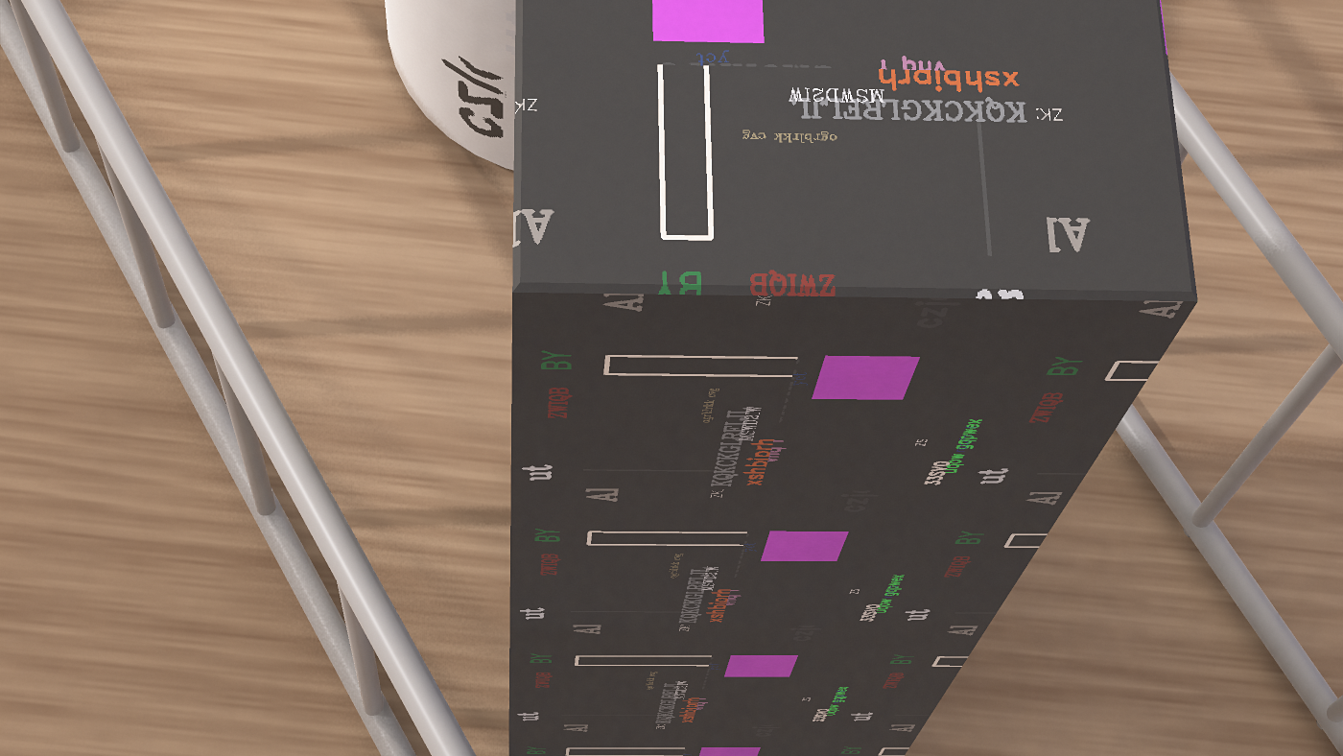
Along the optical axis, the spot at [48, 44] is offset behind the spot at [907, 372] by 121 millimetres.
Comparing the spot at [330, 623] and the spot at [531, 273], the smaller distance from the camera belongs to the spot at [531, 273].
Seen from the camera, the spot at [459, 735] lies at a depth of 339 millimetres.
